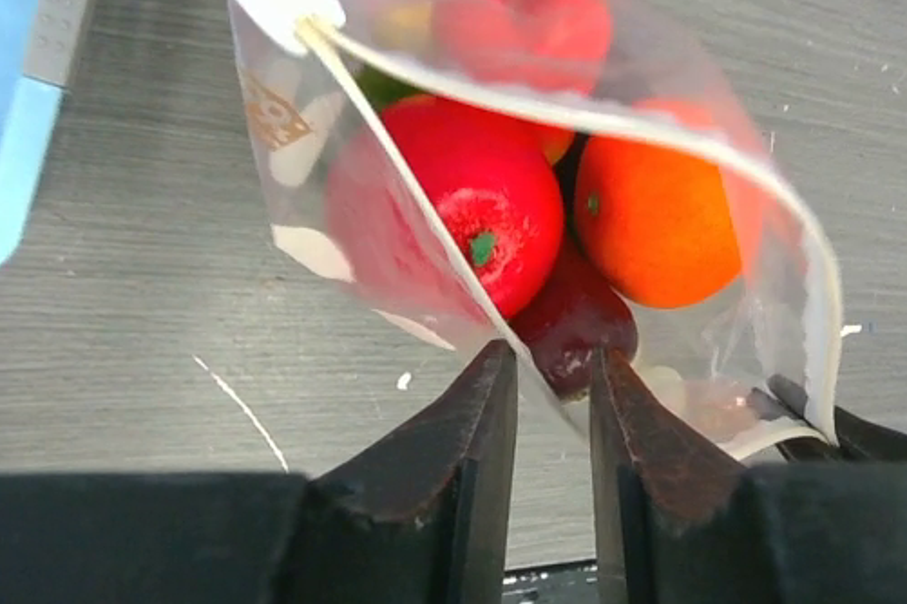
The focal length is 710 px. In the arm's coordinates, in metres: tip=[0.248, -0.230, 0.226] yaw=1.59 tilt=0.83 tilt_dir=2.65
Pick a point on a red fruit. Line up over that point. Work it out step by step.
Red fruit: pixel (480, 167)
Spot straight below the gripper: (344, 238)
Offset right in the picture ≈ 0.014 m
Offset up in the picture ≈ 0.037 m
Picture right, in the arm's axes = (cos(yaw), sin(yaw)) = (cos(1.59), sin(1.59)) = (-0.019, 1.000)
Picture up, in the arm's axes = (-sin(yaw), cos(yaw)) = (-1.000, -0.019)
Move = offset right · picture right + offset up · picture up = 0.014 · (-0.019, 1.000) + 0.037 · (-1.000, -0.019) = (-0.037, 0.013) m
Target = tip + move = (0.248, -0.230) + (-0.037, 0.013) = (0.211, -0.217) m
Length of the move = √((-0.037)² + 0.013²) = 0.039 m
Lined up to begin with (within 0.02 m)? 0.039 ≥ 0.02, so no
